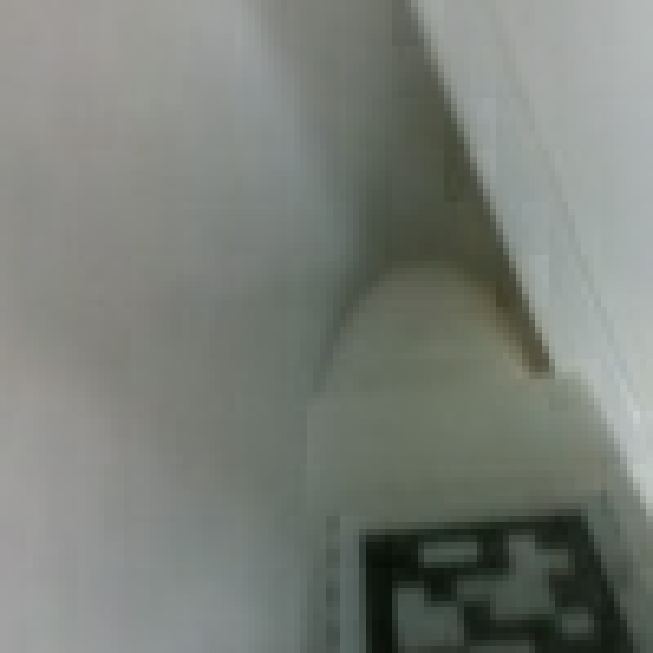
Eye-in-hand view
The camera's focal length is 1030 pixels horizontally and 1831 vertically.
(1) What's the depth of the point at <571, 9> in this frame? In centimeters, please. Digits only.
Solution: 11.4
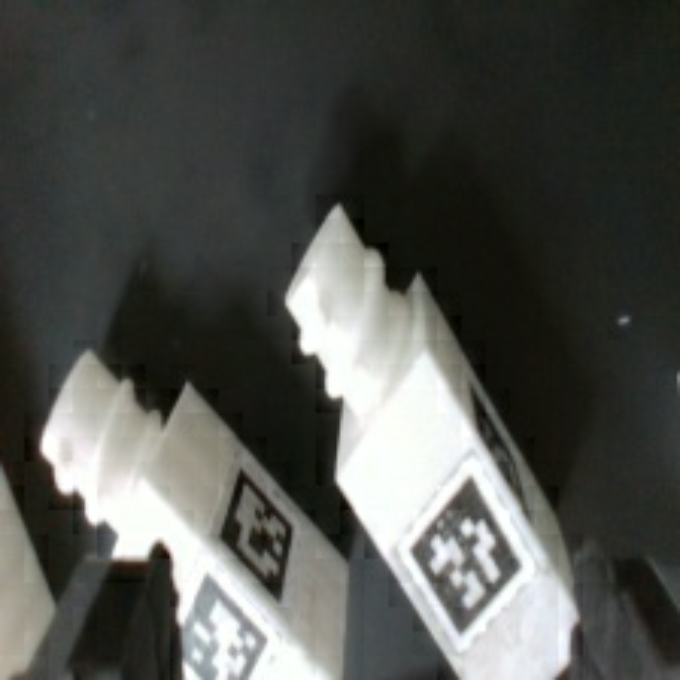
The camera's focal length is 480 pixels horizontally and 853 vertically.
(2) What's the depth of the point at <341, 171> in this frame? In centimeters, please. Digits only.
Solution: 13.3
